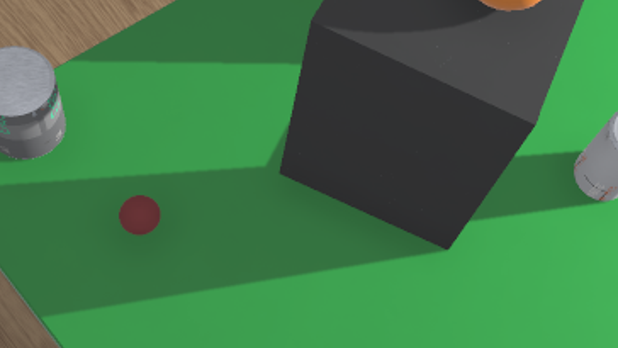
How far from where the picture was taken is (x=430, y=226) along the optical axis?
1.092 meters

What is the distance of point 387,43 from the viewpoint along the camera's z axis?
0.844 meters

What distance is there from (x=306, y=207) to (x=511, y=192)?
232 millimetres

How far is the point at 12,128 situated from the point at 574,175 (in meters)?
0.595

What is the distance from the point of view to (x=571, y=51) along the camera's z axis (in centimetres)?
124.0

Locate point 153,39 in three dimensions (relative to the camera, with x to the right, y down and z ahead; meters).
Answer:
(-0.169, -0.148, 1.186)

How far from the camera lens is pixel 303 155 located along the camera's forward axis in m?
1.074

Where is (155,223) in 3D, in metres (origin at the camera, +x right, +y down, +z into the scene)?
(-0.151, 0.048, 1.078)

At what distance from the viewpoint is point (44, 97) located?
1029 millimetres

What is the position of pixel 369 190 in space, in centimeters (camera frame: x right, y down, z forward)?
(6.2, 1.8, 108.0)

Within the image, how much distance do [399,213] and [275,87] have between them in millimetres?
208

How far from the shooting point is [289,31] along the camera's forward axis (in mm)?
1209

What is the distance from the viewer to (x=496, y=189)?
1159 millimetres

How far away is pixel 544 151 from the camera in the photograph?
1184mm

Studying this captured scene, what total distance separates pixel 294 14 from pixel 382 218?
0.268 m

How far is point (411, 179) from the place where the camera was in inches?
39.90
